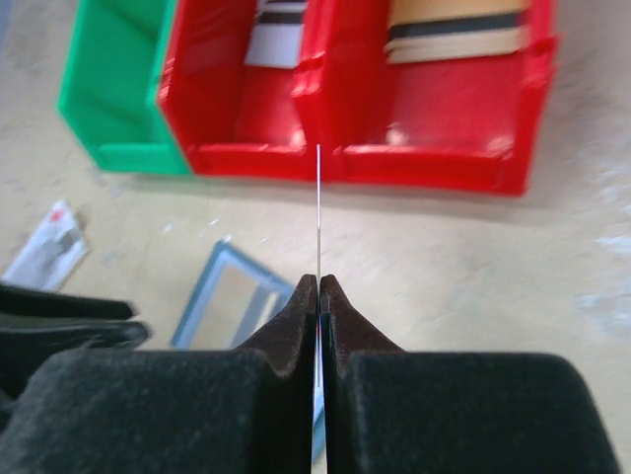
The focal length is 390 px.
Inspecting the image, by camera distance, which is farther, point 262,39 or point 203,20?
point 262,39

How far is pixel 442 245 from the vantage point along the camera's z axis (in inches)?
10.00

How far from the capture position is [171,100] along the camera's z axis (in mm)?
268

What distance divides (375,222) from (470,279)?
0.07m

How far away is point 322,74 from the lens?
214mm

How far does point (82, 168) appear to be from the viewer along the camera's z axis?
426 millimetres

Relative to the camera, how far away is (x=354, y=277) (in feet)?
0.91

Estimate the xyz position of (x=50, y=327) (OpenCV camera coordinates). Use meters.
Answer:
(-0.157, 0.049, 0.221)

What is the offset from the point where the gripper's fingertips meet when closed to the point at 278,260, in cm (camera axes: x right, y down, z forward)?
(-3.3, -0.2, 15.5)

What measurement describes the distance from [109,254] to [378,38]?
32.0 centimetres

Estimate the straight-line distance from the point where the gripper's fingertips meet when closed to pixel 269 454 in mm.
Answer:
106

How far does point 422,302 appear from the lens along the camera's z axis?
255 millimetres

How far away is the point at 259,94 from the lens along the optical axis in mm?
327

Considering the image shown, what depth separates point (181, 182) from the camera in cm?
35.9

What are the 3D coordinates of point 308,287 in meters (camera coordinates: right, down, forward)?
(-0.005, 0.015, 0.128)

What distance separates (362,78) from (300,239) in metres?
0.12

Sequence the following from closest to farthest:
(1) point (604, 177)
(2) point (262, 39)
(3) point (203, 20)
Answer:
(1) point (604, 177)
(3) point (203, 20)
(2) point (262, 39)

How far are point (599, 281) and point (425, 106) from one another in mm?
153

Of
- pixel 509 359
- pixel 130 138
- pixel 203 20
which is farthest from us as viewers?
pixel 130 138

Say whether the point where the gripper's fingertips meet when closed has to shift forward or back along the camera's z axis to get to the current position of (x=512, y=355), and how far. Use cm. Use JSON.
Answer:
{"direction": "back", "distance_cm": 11.5}

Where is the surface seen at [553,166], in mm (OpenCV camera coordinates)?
(140, -46, 232)

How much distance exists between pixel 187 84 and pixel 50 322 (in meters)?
0.18

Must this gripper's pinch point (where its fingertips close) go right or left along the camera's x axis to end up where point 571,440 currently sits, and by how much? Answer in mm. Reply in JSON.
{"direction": "right", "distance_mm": 21}

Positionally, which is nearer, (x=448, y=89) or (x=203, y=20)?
(x=448, y=89)

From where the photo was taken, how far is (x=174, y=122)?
0.910ft

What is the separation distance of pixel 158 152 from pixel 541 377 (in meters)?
0.33

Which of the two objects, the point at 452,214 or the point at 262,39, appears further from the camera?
the point at 262,39
